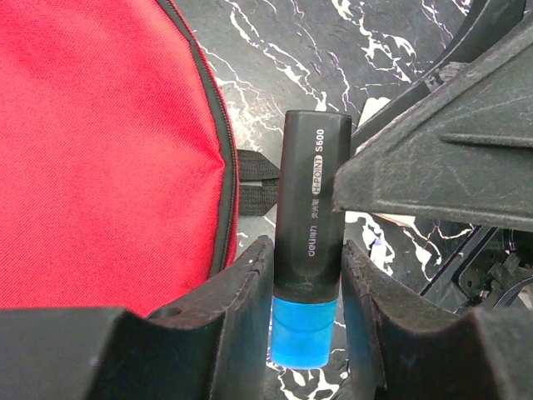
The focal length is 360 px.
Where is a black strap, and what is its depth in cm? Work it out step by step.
Pixel: (258, 170)
Edge pixels: (259, 152), (259, 215)
Size in pixels = 215 - 152 = 63 px
Physical size: about 5.3 cm
Distance = focal length * physical size / size in pixels = 360 * 5.3 / 63 = 30.3 cm
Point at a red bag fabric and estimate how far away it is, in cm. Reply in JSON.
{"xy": [102, 175], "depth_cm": 20.4}
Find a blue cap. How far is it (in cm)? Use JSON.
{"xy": [302, 321], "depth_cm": 14.2}
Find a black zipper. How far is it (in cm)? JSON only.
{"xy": [221, 245], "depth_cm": 20.3}
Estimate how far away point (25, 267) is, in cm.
20.5
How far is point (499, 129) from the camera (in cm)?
10.2
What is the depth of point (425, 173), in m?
0.105
